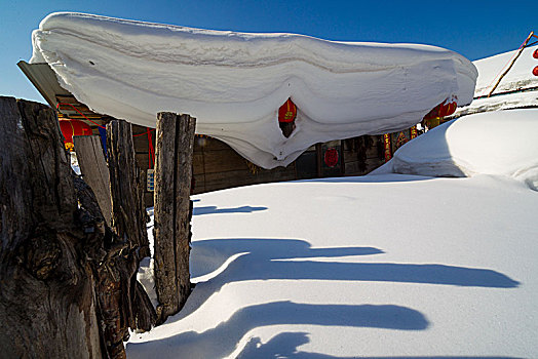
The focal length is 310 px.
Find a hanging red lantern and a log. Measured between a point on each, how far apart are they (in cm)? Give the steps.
Hanging red lantern: pixel (73, 130), depth: about 443.8 cm
Log: pixel (173, 211), depth: about 187.7 cm
Difference across the image: about 236.3 cm
Depth difference = 443.8 - 187.7 = 256.1 cm
Straight-line distance = sqrt(difference across the image^2 + depth difference^2) = sqrt(236.3^2 + 256.1^2) = 348.5 cm
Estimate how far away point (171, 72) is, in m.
3.816
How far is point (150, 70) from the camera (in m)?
3.729
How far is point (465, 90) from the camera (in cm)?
614.0
